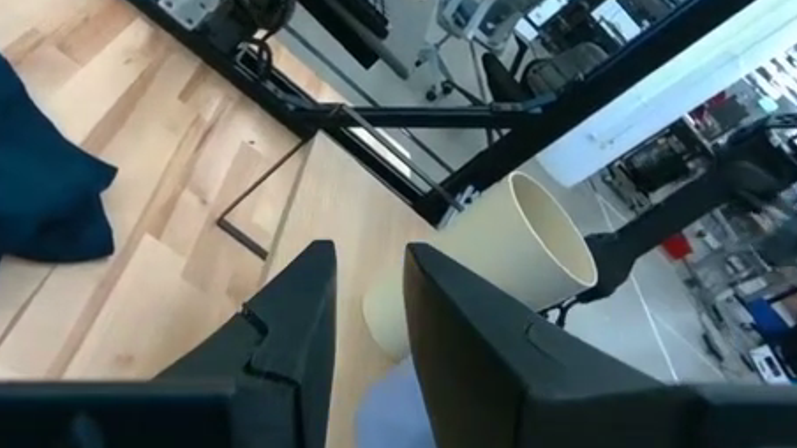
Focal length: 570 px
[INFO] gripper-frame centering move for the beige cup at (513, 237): right 10.0cm; down 9.4cm
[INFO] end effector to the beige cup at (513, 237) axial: 19.6cm
